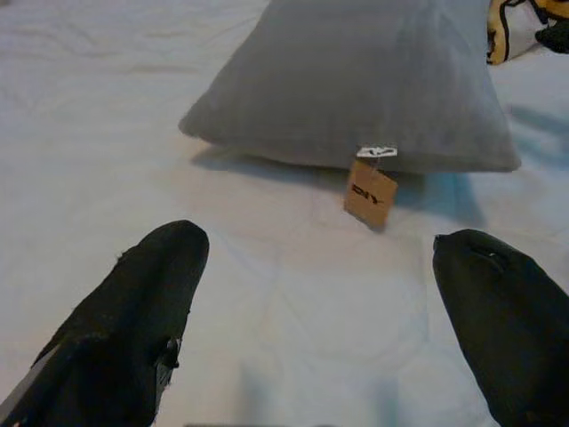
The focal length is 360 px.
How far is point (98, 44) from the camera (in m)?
0.589
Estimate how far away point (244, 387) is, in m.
0.226
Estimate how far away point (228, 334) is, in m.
0.247
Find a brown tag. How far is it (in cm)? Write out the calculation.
Position in the image: (371, 193)
Opposite edges: (347, 186), (393, 199)
Size in pixels = √((393 − 347)² + (199 − 186)²) = 48 px
Real size ≈ 3.8 cm
Depth = focal length × real size ÷ size in pixels = 360 × 3.8 ÷ 48 = 28.5 cm
